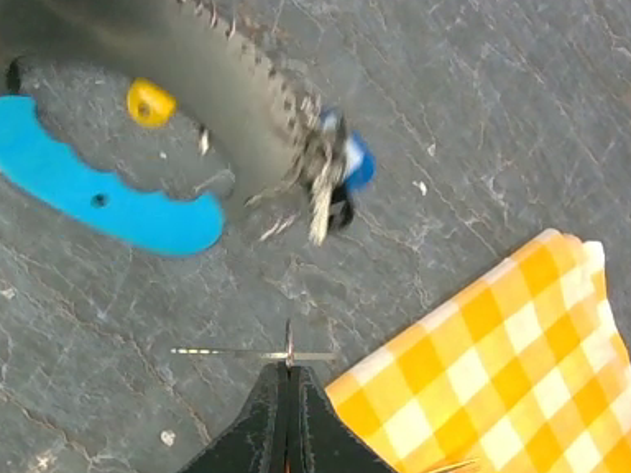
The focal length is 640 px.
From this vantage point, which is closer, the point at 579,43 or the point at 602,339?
the point at 602,339

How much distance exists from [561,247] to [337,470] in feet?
1.177

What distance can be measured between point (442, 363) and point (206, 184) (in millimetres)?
166

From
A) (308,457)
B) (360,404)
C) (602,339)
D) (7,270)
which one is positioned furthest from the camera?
(602,339)

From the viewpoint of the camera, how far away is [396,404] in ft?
1.137

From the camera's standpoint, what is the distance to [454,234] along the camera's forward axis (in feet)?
1.287

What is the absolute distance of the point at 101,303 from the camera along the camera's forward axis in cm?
29.0

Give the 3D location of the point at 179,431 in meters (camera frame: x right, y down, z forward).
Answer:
(-0.065, 0.093, 0.299)

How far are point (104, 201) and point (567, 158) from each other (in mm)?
312

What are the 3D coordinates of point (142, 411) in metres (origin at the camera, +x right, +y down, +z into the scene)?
(-0.081, 0.082, 0.292)

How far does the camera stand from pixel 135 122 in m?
0.311

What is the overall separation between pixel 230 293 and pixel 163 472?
0.301 ft

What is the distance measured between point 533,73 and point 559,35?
1.63 inches

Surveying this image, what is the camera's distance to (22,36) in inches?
11.41

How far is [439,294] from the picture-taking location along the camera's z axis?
0.382 metres

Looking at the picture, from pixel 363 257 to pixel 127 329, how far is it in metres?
0.136

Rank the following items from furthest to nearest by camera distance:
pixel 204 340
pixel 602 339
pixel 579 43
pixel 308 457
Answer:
pixel 579 43
pixel 602 339
pixel 204 340
pixel 308 457

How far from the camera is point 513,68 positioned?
1.425ft

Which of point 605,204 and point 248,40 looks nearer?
point 248,40

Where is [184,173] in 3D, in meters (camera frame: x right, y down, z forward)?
(-0.064, -0.031, 0.318)

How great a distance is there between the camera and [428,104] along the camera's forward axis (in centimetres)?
39.7

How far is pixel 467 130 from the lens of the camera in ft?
1.341
